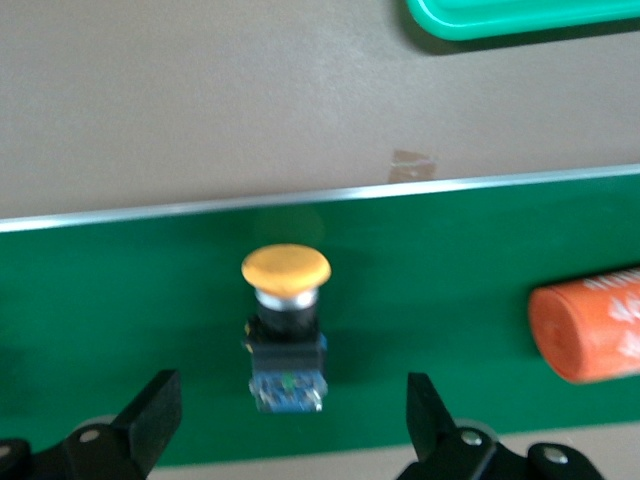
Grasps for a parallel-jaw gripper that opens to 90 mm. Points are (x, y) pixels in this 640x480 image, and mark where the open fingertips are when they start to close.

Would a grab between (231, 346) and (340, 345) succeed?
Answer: Yes

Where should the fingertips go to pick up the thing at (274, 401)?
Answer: [[226, 322], [345, 326]]

